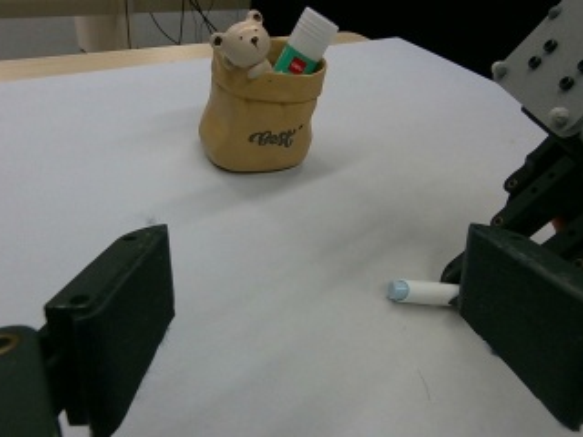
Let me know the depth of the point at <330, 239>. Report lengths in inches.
9.9 inches
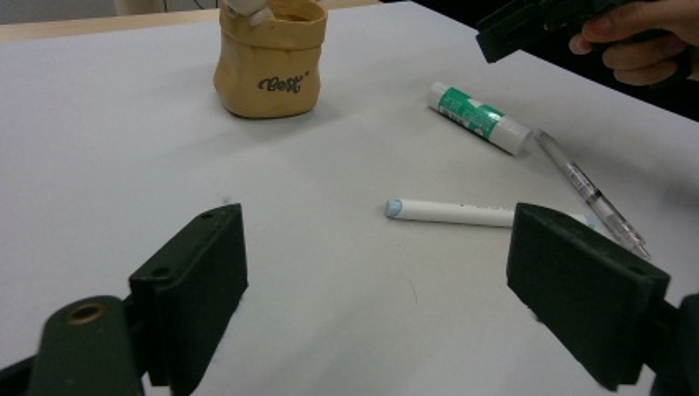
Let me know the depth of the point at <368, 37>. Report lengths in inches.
18.4 inches
